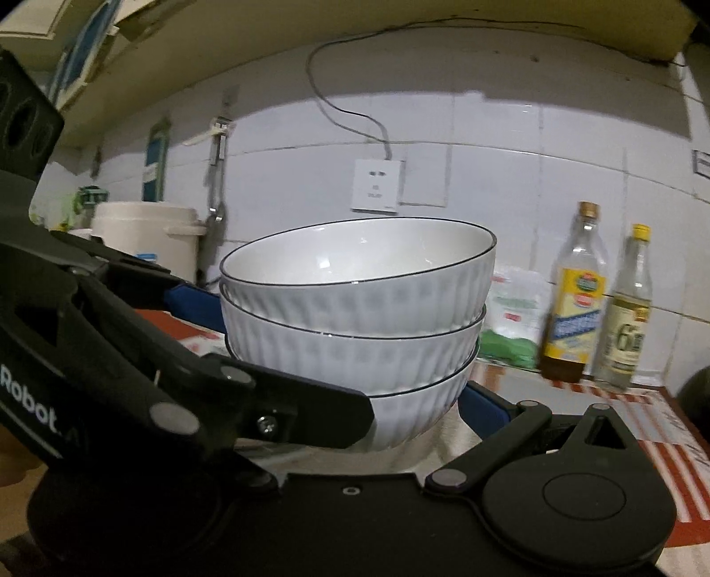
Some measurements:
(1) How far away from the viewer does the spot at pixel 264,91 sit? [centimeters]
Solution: 61.6
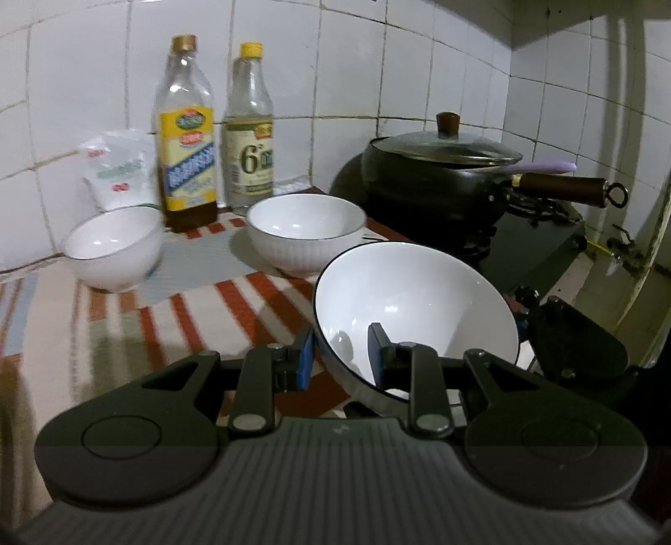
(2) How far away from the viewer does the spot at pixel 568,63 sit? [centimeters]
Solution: 63.0
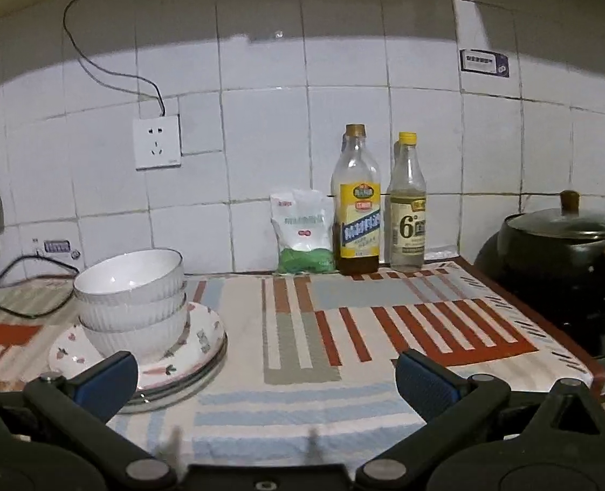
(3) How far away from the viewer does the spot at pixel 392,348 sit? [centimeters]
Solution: 46.0
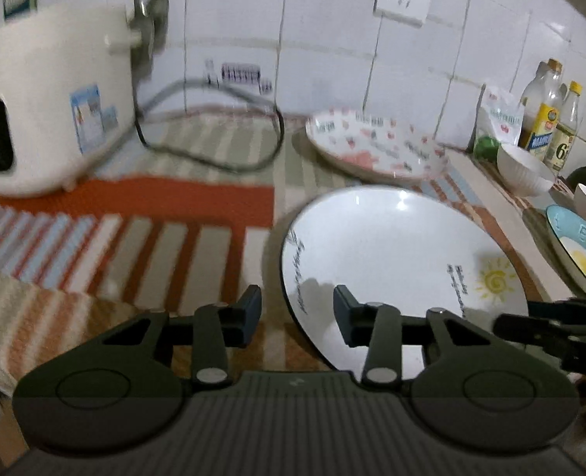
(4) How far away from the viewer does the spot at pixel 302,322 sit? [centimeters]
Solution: 15.8
